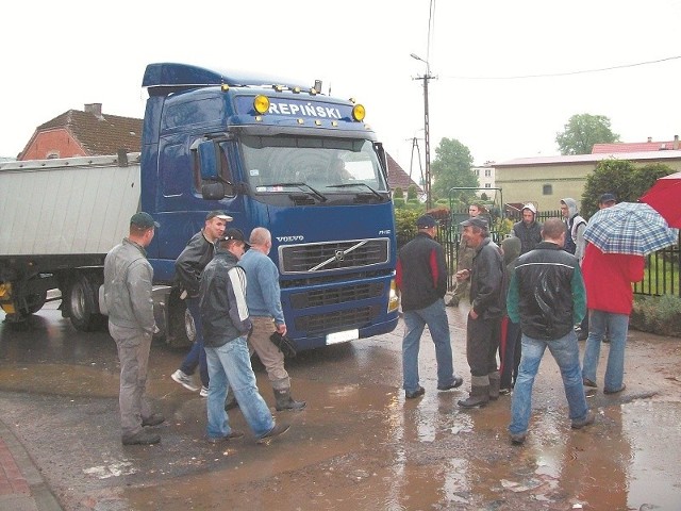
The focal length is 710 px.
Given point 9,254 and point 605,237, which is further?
point 9,254

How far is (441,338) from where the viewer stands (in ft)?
22.3

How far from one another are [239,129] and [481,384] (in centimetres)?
365

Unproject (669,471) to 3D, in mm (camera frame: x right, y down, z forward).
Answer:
(2242, 1467, 4836)

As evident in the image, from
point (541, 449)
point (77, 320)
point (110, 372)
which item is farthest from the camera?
point (77, 320)

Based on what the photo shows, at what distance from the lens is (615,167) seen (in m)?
18.2

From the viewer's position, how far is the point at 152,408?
704cm

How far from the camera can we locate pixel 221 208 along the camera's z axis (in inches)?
303

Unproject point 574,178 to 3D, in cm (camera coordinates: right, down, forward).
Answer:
(1531, -506, 4656)

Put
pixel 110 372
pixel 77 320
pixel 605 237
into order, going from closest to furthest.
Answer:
pixel 605 237 < pixel 110 372 < pixel 77 320

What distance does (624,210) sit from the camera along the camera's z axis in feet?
21.2

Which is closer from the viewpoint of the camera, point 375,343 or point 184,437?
point 184,437

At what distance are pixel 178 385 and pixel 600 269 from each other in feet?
15.0

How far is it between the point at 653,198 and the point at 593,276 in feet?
10.2

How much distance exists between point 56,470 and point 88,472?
284 millimetres

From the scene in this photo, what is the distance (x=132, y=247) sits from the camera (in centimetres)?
576

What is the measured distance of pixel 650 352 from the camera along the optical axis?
8297 mm

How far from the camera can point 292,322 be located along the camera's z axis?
25.3 feet

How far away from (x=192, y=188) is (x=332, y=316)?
2.17 meters

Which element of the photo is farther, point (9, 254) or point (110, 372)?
point (9, 254)

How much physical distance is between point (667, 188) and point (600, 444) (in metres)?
4.81

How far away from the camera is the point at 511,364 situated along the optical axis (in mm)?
6852

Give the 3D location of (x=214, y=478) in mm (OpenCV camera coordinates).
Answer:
(-897, 1586, 5055)
